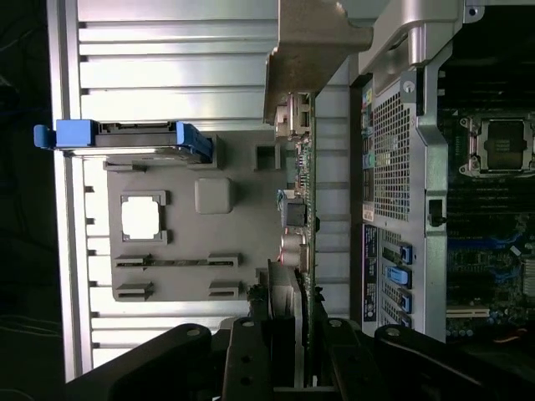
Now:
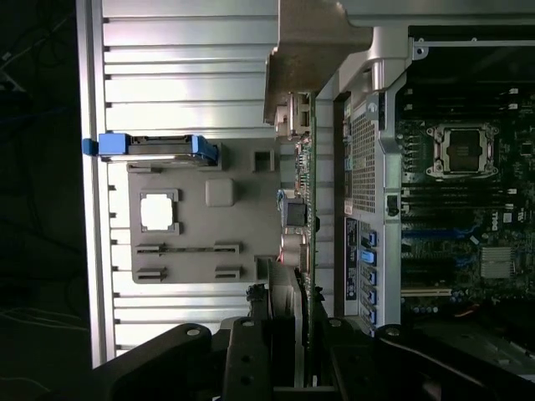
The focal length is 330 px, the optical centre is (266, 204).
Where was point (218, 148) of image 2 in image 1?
[213, 142]
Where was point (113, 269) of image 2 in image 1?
[90, 284]
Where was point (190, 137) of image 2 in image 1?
[174, 124]
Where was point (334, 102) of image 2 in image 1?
[351, 87]
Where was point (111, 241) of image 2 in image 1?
[88, 252]
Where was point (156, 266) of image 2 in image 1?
[140, 281]
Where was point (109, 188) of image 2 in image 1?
[86, 189]
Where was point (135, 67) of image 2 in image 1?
[116, 47]
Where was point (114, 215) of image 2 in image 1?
[92, 220]
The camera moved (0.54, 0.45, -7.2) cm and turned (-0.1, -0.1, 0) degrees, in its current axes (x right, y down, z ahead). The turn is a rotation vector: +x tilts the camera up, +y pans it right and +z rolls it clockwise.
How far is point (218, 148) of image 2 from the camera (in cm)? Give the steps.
In image 1: (213, 142)
Lens distortion: small
Without the rotation = (213, 142) rotated by (0.1, 0.1, 0) degrees = (214, 141)
Shift in y = 141 - 148 = -7 px, too small to triangulate
Estimated depth ≈ 43.4 cm
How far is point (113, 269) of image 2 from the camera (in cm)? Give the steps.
In image 1: (90, 284)
Lens distortion: small
Without the rotation = (90, 284) rotated by (0.1, 0.1, 0) degrees = (91, 283)
Shift in x = 91 - 113 = -22 px
Pixels from centre = 91 - 266 = -175 px
Depth = (focal length × move right - pixels from centre × move ahead) / shift = (330 × 0.54 - (-175) × (-7.2)) / (-22) = (178.2 - 1260) / (-22) = -1081.8 / (-22) = 49.2 cm
